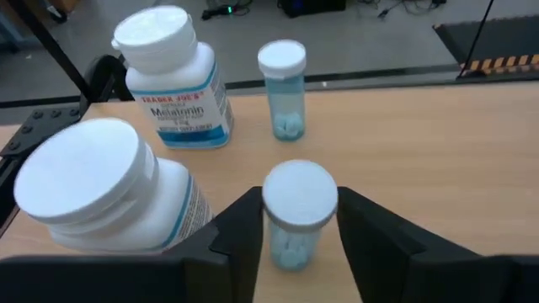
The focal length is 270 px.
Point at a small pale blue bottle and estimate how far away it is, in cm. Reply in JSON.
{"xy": [281, 55], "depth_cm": 14.7}
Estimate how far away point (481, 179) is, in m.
0.155
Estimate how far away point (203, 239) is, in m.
0.065
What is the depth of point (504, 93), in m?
0.193
